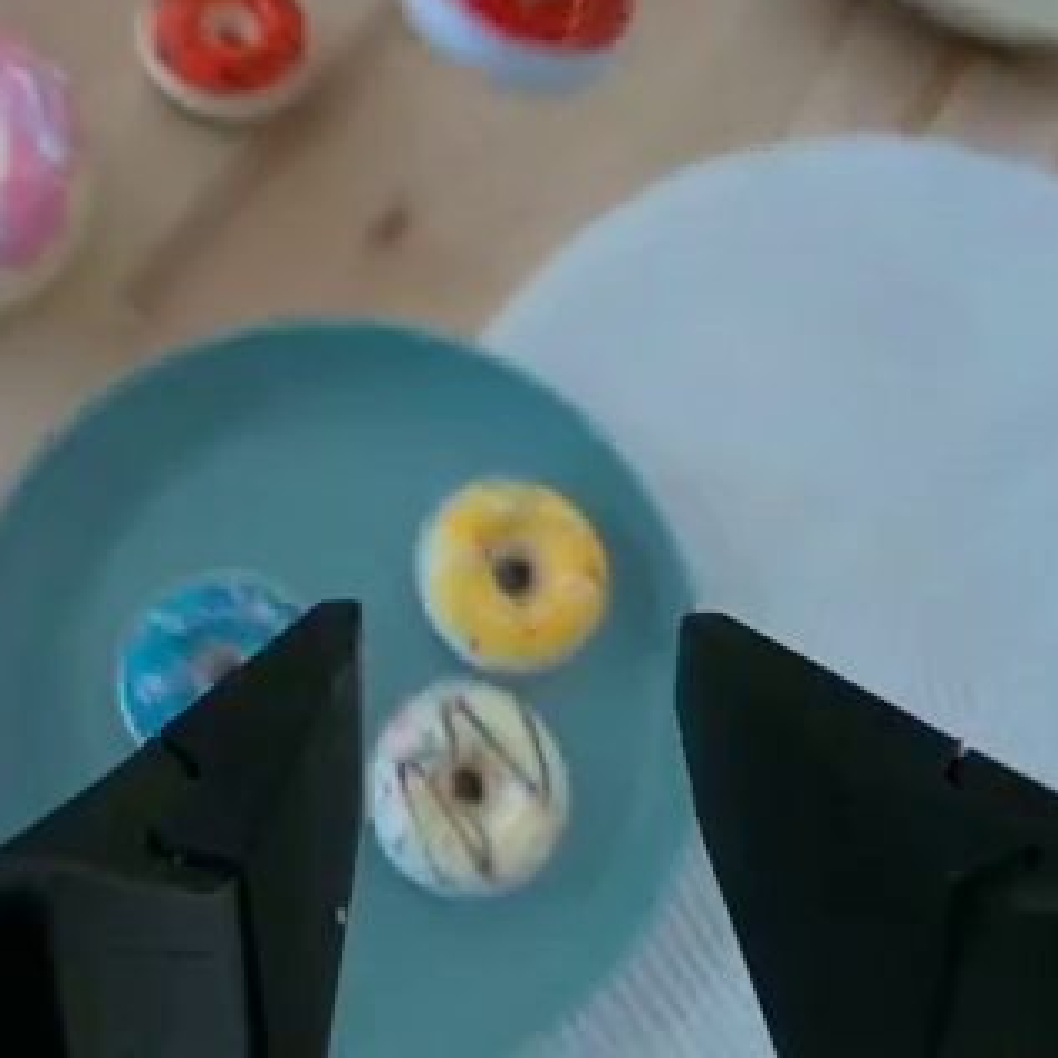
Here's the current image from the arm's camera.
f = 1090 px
- Estimate the camera's range to the round teal plate. I need it in centimetres. No need to be exact. Answer in a sentence.
- It's roughly 30 cm from the lens.
- What's the distance from my viewpoint to the yellow-frosted donut at (507,557) (centimetres)? No need to be exact. Tell me briefly.
- Roughly 28 cm.
- Would a ruler show the yellow-frosted donut at (507,557) as wider than 4 cm? Yes or no?
- Yes.
